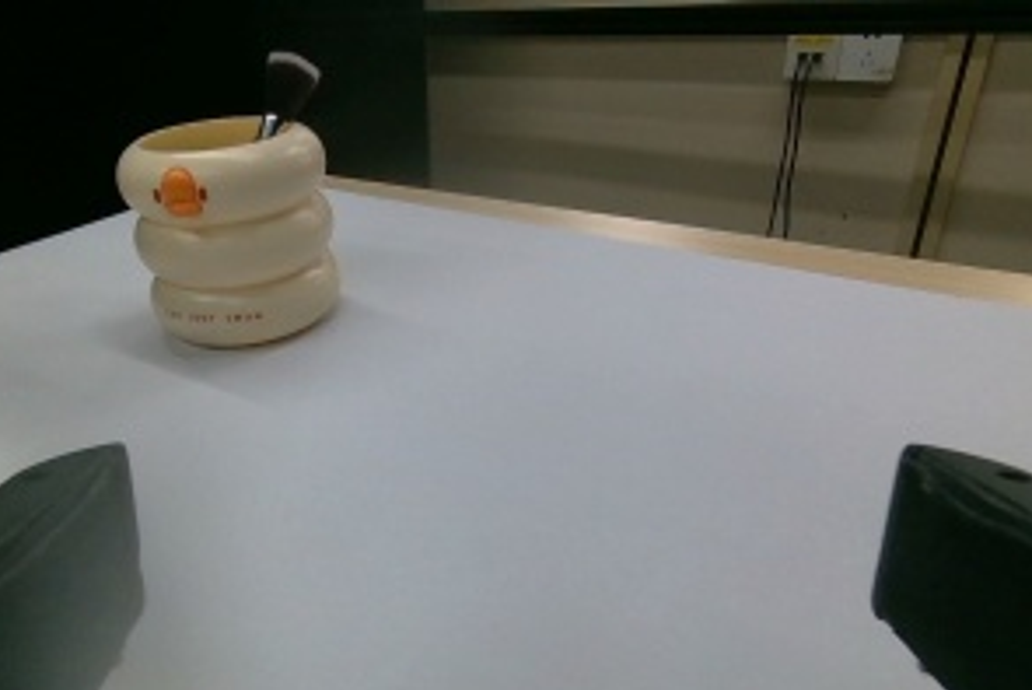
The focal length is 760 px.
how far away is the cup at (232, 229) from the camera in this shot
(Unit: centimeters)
35.8cm
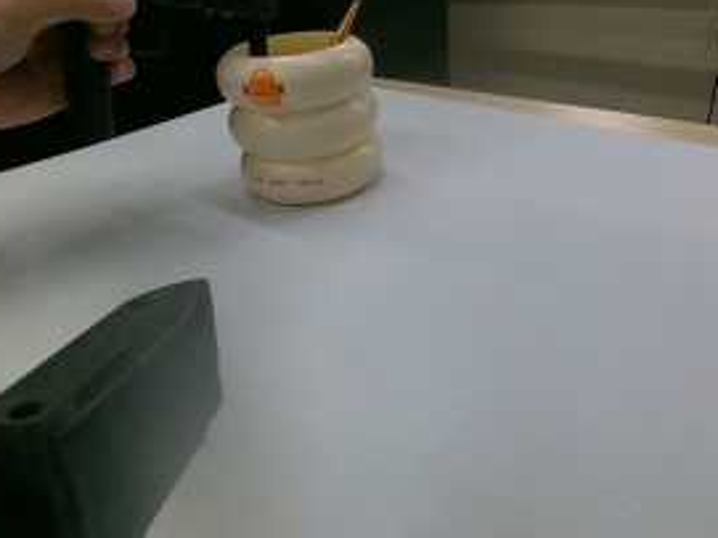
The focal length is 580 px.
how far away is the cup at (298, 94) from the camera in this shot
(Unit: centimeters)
34.8cm
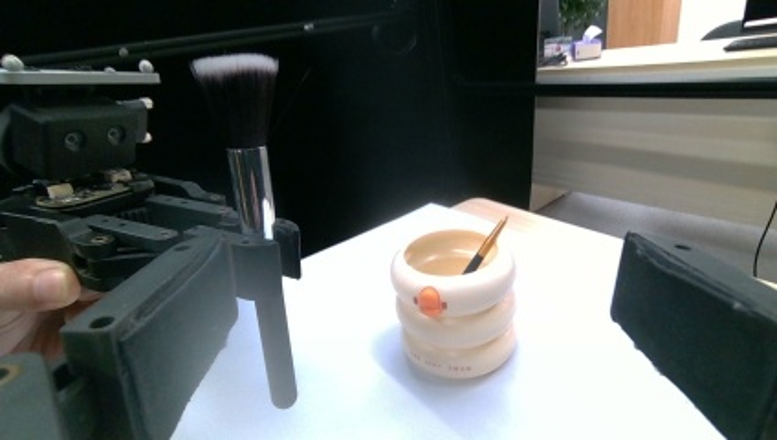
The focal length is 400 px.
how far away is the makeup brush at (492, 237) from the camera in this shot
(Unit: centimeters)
32.9cm
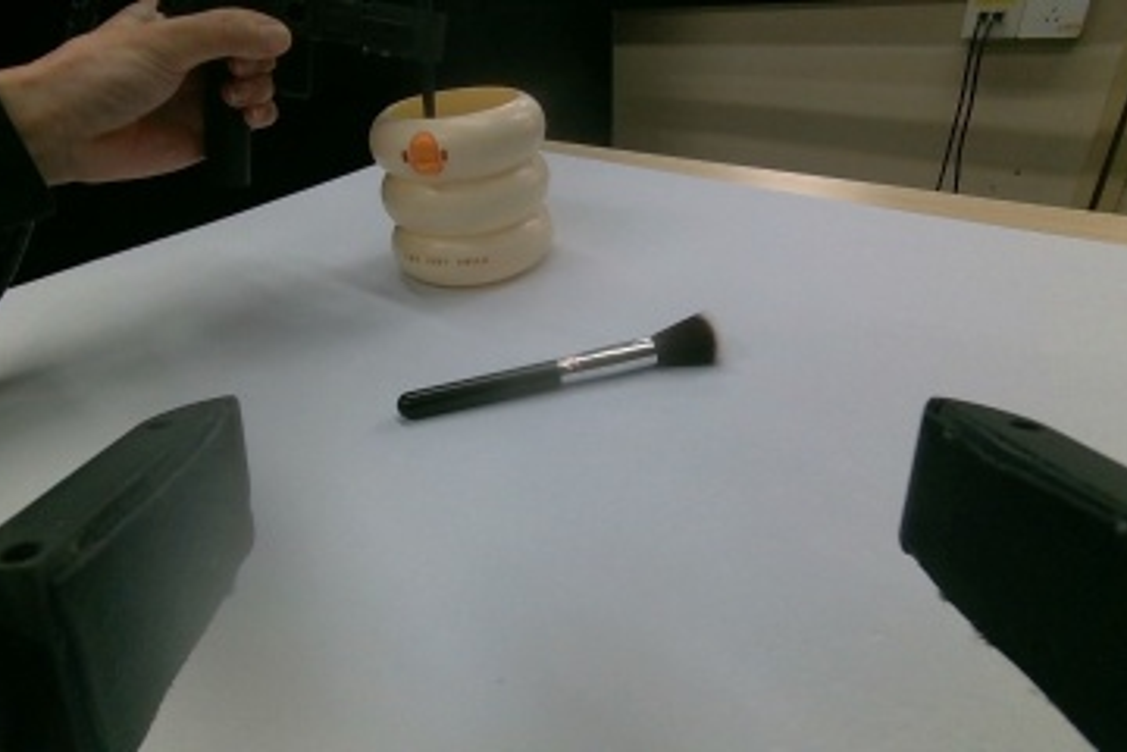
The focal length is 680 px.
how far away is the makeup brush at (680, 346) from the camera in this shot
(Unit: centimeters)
31.1cm
